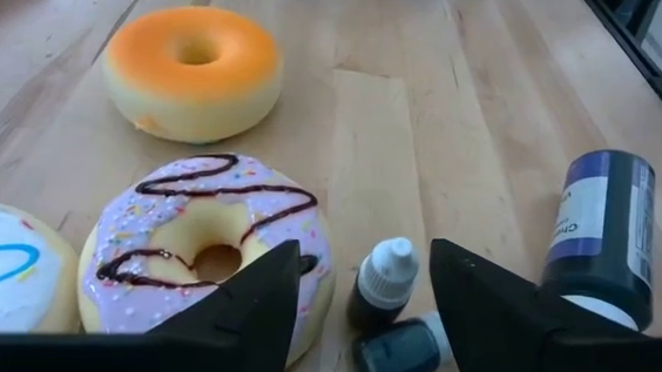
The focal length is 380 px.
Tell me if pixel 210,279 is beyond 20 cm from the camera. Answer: No.
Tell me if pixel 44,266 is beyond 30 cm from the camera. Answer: No.
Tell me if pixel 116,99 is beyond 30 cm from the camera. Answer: No.
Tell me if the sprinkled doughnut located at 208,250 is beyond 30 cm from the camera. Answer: No.
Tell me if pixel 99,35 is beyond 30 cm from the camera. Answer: No.
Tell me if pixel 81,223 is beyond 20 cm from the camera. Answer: No.
